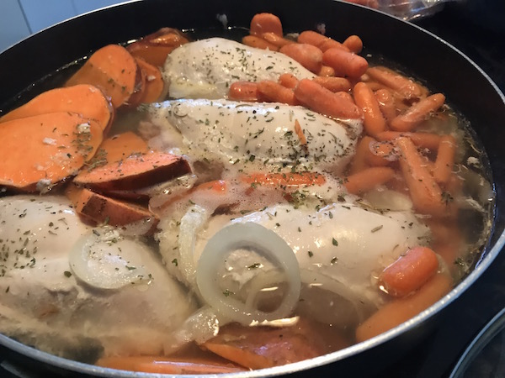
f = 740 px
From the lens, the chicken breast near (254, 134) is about 47.4 cm away.
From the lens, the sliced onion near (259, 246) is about 39.3 cm away.
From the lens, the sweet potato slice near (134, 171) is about 43.3 cm away.
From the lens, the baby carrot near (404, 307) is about 38.9 cm away.
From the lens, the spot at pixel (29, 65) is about 54.7 cm away.
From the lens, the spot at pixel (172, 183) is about 44.6 cm away.
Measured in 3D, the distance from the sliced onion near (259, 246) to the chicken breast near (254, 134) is 10.4 cm.
